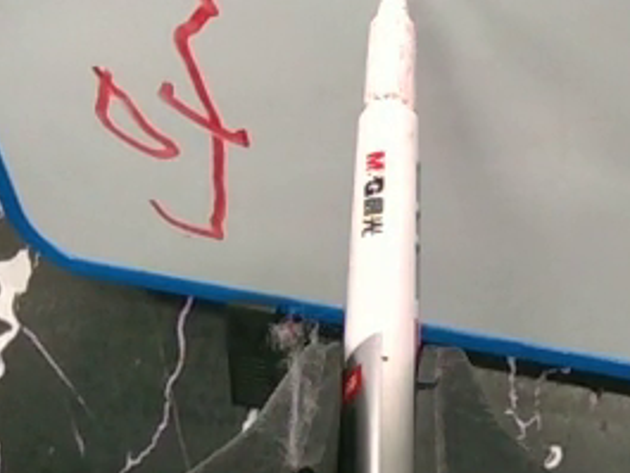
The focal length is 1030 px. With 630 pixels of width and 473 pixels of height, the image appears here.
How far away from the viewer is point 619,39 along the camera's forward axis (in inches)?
7.28

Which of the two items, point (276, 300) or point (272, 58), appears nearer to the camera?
point (272, 58)

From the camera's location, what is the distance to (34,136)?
0.259m

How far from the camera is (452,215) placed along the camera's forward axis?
0.228m

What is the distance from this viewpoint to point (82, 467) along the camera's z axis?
301 mm

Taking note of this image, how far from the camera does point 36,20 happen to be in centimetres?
23.2

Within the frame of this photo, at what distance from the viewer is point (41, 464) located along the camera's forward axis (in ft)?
1.000

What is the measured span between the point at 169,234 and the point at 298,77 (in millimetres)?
67

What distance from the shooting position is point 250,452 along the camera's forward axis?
0.104 metres

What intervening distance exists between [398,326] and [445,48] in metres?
0.080

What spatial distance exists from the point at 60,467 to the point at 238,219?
101 millimetres

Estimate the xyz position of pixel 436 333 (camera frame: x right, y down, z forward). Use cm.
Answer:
(3.1, 2.4, 25.5)

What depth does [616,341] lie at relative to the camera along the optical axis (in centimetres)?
23.5

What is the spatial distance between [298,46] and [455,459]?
5.19 inches

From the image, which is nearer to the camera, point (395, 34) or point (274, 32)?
point (395, 34)

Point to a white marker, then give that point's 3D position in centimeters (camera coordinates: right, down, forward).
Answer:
(381,193), at (1.0, -0.6, 15.2)

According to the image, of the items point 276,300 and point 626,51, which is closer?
point 626,51

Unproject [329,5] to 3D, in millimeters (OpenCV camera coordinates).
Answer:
(3, -45, 203)
